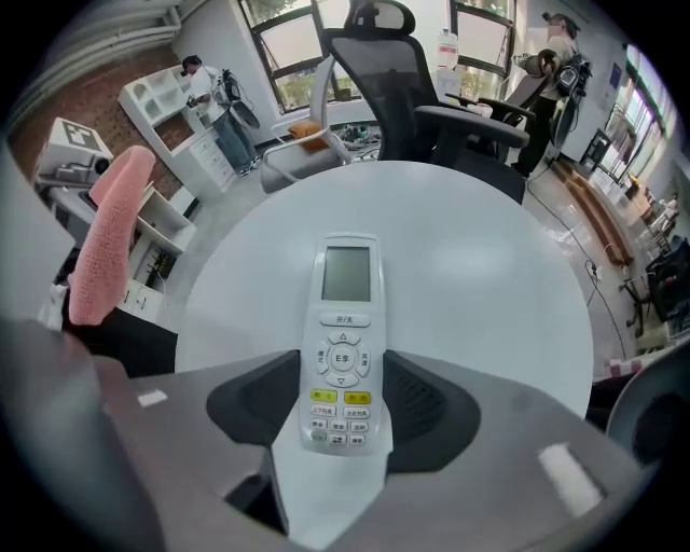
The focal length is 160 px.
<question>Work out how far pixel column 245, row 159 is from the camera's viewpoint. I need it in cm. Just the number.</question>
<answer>184.1</answer>
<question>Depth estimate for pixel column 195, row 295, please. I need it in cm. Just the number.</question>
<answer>17.5</answer>
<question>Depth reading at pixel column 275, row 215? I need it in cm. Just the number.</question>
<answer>20.9</answer>
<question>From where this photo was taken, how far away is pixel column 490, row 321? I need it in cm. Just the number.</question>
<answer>10.2</answer>
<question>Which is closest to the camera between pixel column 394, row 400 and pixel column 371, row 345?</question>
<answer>pixel column 394, row 400</answer>
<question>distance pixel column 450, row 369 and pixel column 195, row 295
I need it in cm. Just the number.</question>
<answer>27.3</answer>
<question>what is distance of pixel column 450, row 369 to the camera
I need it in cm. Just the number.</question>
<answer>6.0</answer>
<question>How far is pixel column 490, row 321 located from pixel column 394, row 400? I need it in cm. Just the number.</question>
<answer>9.9</answer>
